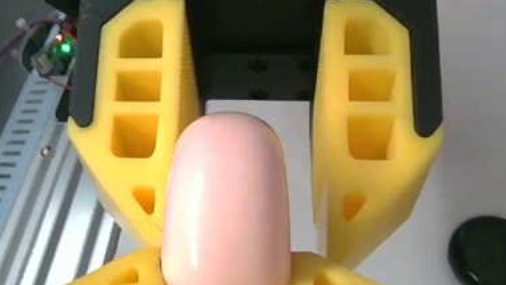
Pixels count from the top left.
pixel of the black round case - [494, 256]
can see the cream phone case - Nope.
